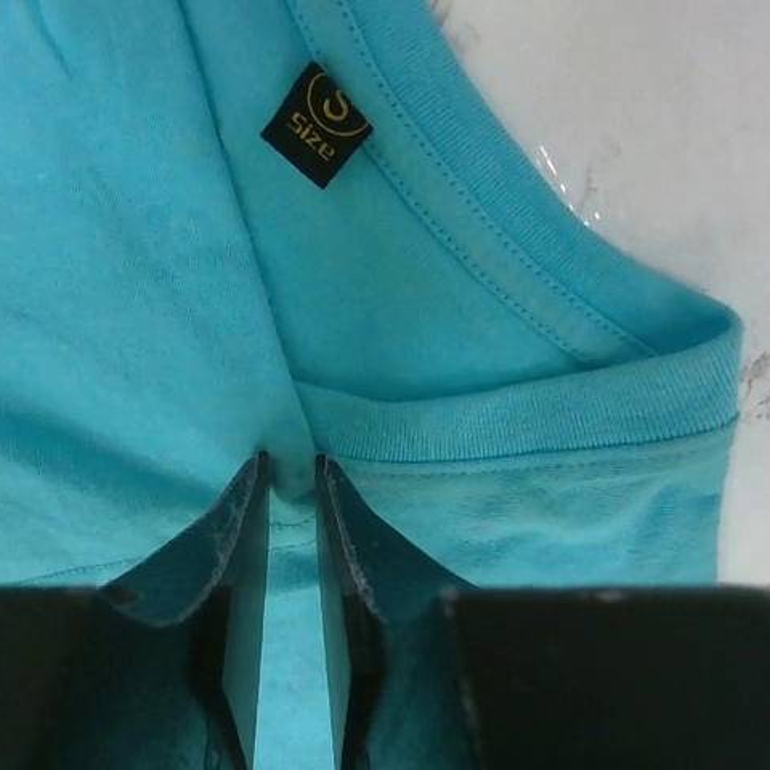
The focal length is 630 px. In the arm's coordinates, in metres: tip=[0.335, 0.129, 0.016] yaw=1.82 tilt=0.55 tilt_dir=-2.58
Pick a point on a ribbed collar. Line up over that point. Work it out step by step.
Ribbed collar: pixel (543, 417)
Where the gripper would land: (291, 472)
Offset right in the picture ≈ 0.056 m
Offset up in the picture ≈ 0.018 m
Picture right, in the arm's axes = (cos(yaw), sin(yaw)) = (cos(1.82), sin(1.82)) = (-0.247, 0.969)
Picture up, in the arm's axes = (-sin(yaw), cos(yaw)) = (-0.969, -0.247)
Move = offset right * picture right + offset up * picture up = 0.056 * (-0.247, 0.969) + 0.018 * (-0.969, -0.247) = (-0.031, 0.050) m
New position = tip + move = (0.335, 0.129) + (-0.031, 0.050) = (0.304, 0.179) m
Length of the move = sqrt((-0.031)^2 + 0.050^2) = 0.059 m
Lined up before moving (within 0.02 m)? 0.059 >= 0.02, so no
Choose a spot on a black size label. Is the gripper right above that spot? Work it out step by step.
Black size label: pixel (318, 125)
Where the gripper would land: (291, 472)
Offset right in the picture ≈ 0.007 m
Offset up in the picture ≈ 0.077 m
Picture right, in the arm's axes = (cos(yaw), sin(yaw)) = (cos(1.82), sin(1.82)) = (-0.247, 0.969)
Picture up, in the arm's axes = (-sin(yaw), cos(yaw)) = (-0.969, -0.247)
Move = offset right * picture right + offset up * picture up = 0.007 * (-0.247, 0.969) + 0.077 * (-0.969, -0.247) = (-0.076, -0.012) m
New position = tip + move = (0.335, 0.129) + (-0.076, -0.012) = (0.259, 0.117) m
Length of the move = sqrt((-0.076)^2 + (-0.012)^2) = 0.077 m
Lined up (within 0.02 m)? 0.077 >= 0.02, so no
